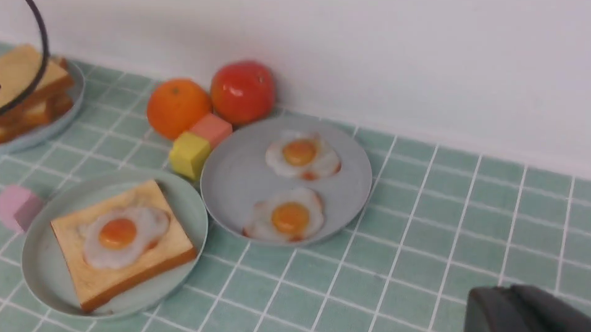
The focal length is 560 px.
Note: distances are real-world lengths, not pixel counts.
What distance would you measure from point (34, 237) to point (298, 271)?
0.28 m

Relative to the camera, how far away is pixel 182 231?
0.56 meters

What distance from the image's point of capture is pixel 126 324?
1.706ft

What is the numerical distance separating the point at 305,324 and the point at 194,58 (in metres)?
0.40

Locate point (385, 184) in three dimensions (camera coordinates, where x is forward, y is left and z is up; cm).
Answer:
(62.5, -10.0, -2.0)

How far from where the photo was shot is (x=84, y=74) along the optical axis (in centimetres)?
80.6

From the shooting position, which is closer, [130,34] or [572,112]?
[572,112]

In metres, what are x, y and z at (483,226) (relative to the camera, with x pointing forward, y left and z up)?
(0.578, -0.192, -0.062)

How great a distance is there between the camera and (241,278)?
1.799 feet

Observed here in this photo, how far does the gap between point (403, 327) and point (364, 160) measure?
0.20 metres

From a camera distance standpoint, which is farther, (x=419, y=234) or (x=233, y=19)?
(x=233, y=19)

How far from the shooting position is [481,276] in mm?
536

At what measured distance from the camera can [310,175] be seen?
2.078ft

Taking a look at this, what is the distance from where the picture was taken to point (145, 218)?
0.57 m

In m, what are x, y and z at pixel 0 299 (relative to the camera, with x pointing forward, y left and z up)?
(0.546, 0.293, -0.133)

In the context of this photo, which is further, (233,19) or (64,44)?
(64,44)

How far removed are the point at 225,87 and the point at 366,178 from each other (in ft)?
0.64

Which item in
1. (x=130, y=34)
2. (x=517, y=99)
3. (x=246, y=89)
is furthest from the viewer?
(x=130, y=34)

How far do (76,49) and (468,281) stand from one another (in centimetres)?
63.2

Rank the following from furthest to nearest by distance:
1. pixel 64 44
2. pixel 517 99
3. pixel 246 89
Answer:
pixel 64 44 → pixel 246 89 → pixel 517 99

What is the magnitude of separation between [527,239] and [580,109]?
0.458ft

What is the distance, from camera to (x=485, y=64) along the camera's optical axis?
57.8cm

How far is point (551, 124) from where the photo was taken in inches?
23.52
